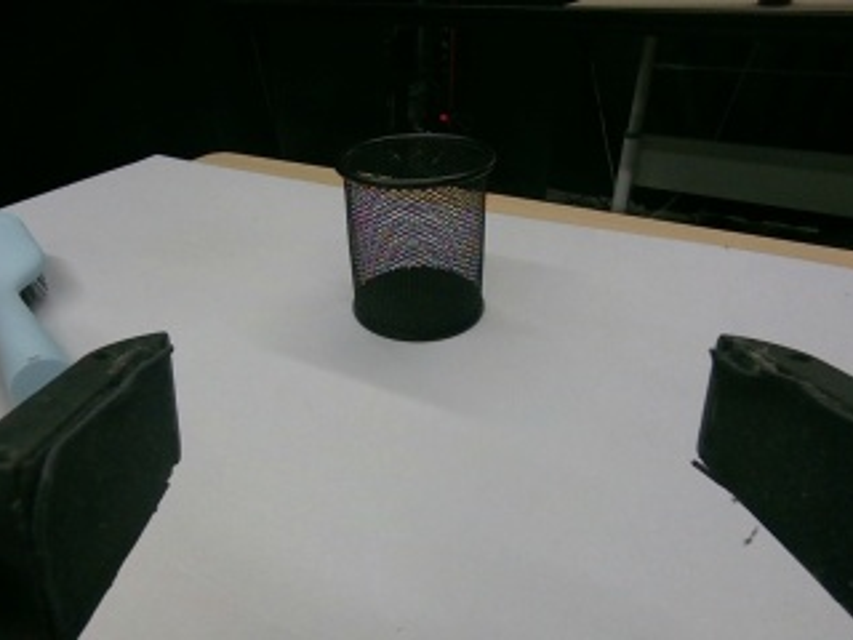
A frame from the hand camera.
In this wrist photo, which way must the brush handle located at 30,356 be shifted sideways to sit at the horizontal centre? right
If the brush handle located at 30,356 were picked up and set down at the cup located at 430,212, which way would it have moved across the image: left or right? right
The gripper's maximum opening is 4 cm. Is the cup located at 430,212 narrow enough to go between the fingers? no
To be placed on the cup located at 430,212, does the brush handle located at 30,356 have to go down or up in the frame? up
